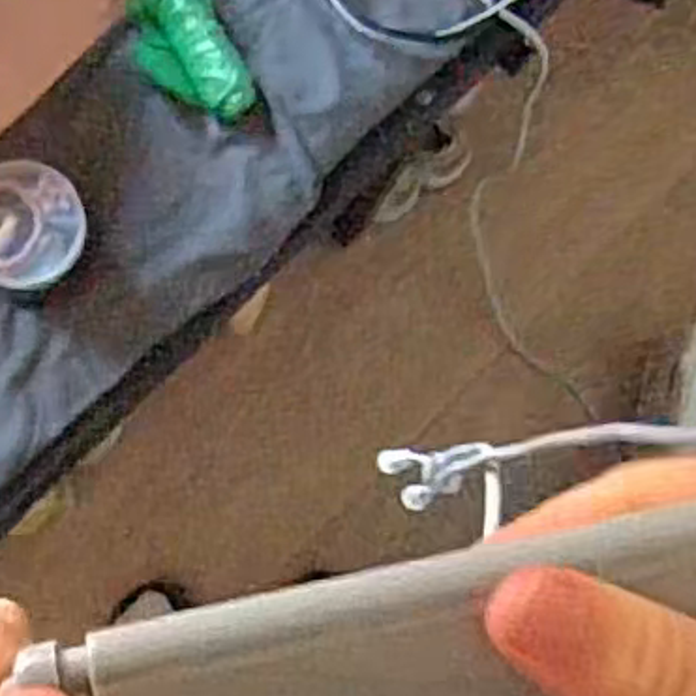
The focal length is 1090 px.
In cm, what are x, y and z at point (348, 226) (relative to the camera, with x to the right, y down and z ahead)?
(-0.4, -13.1, 119.0)

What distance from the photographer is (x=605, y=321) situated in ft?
4.286

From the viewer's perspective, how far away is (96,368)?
2.430 ft

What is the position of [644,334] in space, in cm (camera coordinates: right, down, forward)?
(32.7, -1.4, 129.6)

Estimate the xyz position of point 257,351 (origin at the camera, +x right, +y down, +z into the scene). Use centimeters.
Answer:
(-10.0, 0.4, 118.6)

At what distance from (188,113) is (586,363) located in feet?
2.237

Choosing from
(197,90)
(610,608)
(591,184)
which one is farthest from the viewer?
(591,184)

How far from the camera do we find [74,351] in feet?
2.426

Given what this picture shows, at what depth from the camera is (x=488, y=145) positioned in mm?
1189

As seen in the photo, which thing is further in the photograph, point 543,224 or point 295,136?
point 543,224

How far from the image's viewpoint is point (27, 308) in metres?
0.741

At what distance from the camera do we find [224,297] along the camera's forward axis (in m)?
0.765

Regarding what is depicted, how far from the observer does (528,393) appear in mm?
1216

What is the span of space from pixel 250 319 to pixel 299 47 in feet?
1.430

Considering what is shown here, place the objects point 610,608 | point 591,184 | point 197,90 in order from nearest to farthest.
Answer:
point 610,608, point 197,90, point 591,184

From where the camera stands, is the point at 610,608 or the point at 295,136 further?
the point at 295,136

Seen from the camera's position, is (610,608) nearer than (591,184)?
Yes

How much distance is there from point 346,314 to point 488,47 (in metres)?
0.437

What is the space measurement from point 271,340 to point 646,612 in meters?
1.022

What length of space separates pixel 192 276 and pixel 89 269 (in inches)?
2.88

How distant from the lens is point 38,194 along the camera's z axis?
0.707 metres

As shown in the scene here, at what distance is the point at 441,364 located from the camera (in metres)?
1.218

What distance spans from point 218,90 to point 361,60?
0.349 ft
